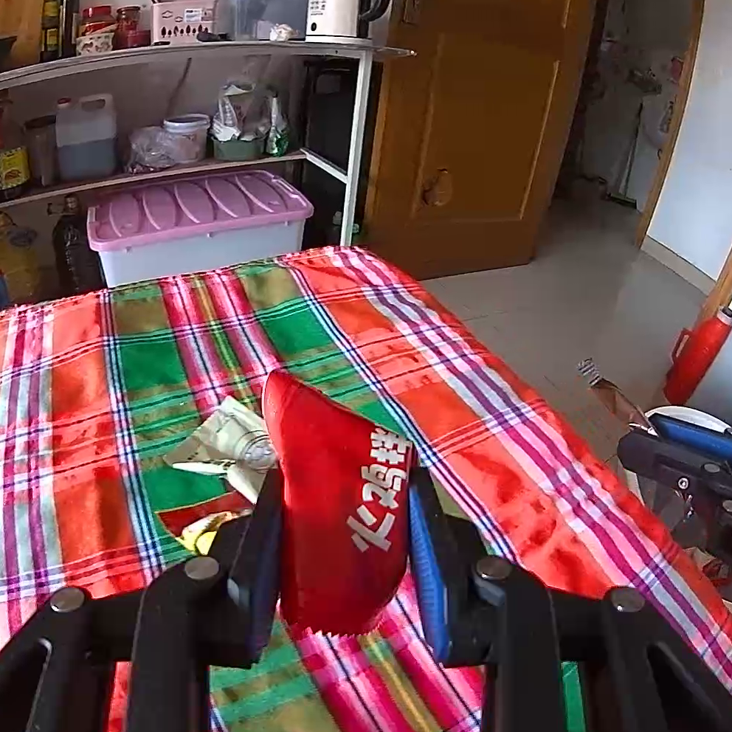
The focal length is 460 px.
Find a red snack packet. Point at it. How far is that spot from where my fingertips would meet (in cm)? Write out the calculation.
Where the fingertips would meet: at (343, 482), depth ≈ 13.1 cm
Red snack packet: at (344, 470), depth ≈ 11.4 cm
Ahead = object depth − fingertip depth = 11.4 − 13.1 = -1.7 cm
Right of the fingertips ≈ 0.0 cm
Down from the fingertips ≈ -0.8 cm
Straight-line distance = √(ahead² + right² + down²) = √((-1.7)² + 0.0² + (-0.8)²) = 1.9 cm
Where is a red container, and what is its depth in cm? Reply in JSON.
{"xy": [697, 347], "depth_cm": 96.3}
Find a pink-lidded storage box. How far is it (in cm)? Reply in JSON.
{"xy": [189, 223], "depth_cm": 92.6}
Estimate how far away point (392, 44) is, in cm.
91.7
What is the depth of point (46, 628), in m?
0.054
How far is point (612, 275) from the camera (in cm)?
178.4
